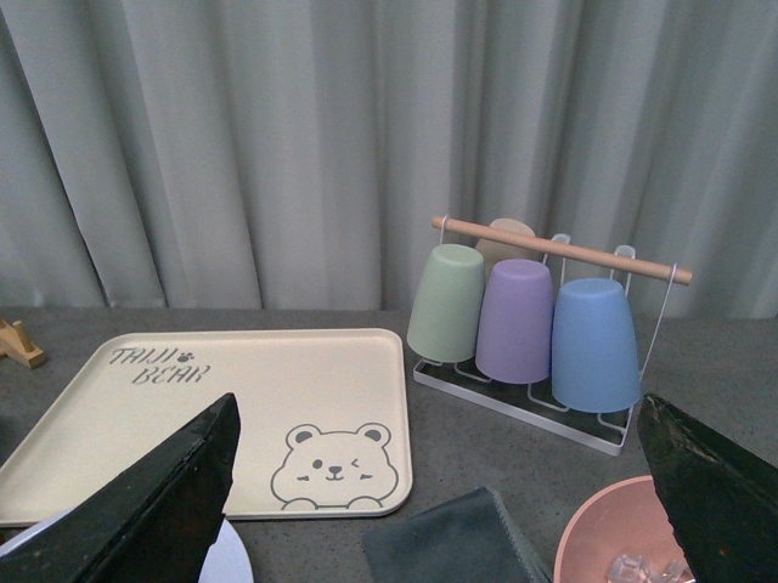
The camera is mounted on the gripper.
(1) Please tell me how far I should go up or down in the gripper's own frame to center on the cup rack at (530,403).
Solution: down 28.1 cm
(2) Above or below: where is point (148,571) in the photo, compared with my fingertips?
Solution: below
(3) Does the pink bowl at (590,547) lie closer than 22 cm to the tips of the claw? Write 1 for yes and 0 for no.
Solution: 0
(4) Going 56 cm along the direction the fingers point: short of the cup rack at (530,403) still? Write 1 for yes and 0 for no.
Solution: 0
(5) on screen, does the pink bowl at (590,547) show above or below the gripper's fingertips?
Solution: below
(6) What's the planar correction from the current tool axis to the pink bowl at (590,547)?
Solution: right 12.2 cm / down 22.7 cm
